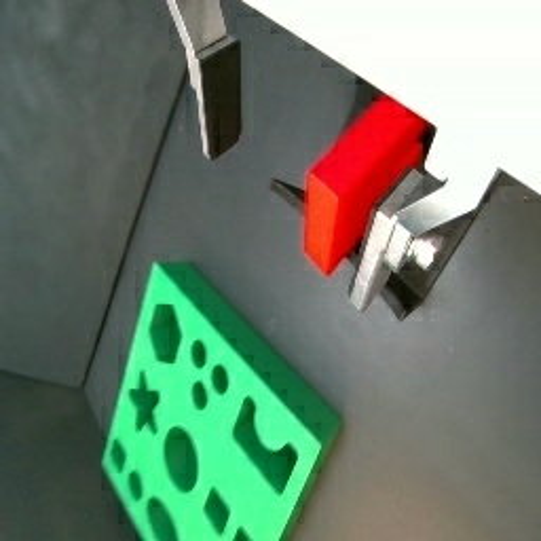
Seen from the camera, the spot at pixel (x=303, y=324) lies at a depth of 32.4cm.
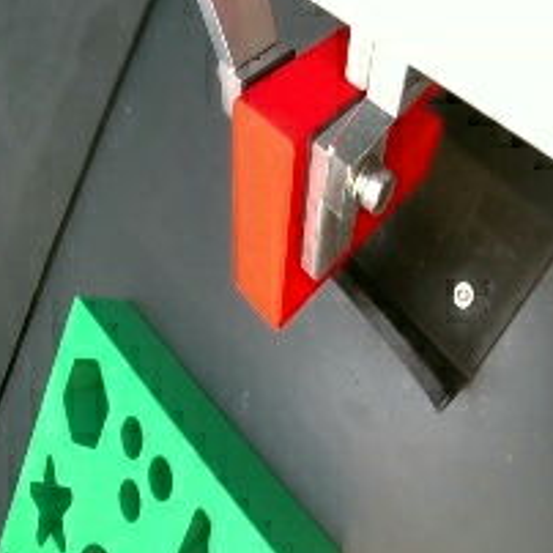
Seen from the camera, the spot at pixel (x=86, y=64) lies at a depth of 36.6cm.
